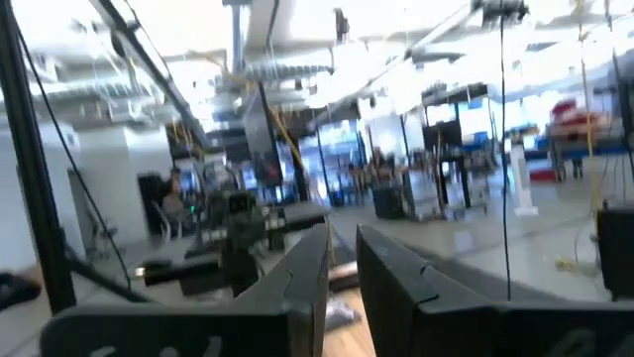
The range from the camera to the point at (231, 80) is 15 feet.
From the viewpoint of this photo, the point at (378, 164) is 18 feet away.
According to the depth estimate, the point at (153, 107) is 16 feet from the camera.
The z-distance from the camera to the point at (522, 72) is 16 feet.
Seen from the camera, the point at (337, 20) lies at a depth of 14 feet.
